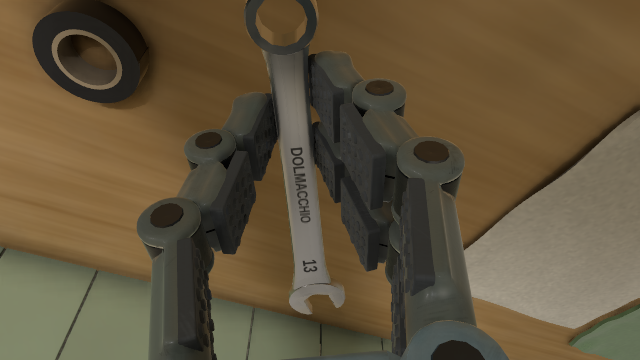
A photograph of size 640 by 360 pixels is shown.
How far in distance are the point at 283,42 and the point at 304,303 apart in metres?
0.144

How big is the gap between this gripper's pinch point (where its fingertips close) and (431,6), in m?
0.156

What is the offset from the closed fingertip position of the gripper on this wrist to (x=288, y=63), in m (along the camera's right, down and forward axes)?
(-0.001, -0.018, -0.013)

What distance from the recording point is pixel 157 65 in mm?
282

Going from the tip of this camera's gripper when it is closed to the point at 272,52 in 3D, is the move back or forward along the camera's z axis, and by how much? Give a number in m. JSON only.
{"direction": "back", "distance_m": 0.018}

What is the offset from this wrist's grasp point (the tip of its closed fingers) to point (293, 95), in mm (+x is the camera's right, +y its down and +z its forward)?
(0, -9, -5)

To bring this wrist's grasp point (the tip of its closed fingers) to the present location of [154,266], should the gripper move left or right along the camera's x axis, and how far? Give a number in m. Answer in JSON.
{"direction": "left", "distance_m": 0.029}

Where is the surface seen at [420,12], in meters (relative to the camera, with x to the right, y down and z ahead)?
(0.061, -0.101, 0.254)

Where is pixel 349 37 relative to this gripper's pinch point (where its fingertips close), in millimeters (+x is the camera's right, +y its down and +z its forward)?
(27, -71, 121)

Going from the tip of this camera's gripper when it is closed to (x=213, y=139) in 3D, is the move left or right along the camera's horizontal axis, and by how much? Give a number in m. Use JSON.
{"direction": "left", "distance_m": 0.022}

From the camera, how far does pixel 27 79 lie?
292 mm

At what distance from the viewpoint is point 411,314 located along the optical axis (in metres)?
0.072

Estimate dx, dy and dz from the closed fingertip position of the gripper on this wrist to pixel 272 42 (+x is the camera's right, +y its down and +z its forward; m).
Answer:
(-0.005, -0.022, -0.019)

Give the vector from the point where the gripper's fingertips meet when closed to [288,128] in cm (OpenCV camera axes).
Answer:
(-0.2, 0.1, 0.4)

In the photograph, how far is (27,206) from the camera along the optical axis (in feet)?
1.269

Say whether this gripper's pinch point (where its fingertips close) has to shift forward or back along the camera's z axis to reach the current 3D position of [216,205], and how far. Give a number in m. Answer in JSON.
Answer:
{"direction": "back", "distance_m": 0.041}

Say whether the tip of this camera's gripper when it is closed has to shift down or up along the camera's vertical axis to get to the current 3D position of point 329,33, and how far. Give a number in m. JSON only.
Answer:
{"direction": "up", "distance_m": 0.073}

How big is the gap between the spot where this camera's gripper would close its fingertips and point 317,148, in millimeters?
13
